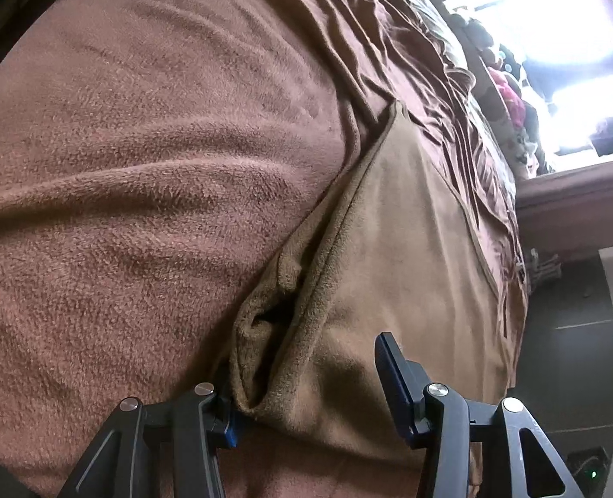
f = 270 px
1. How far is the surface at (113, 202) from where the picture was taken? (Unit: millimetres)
77 millimetres
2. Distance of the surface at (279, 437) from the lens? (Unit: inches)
3.9 inches
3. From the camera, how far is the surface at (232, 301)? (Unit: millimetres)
104 millimetres
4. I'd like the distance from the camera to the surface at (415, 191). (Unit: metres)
0.211 metres
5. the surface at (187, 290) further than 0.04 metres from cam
Yes
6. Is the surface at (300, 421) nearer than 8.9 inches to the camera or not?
Yes
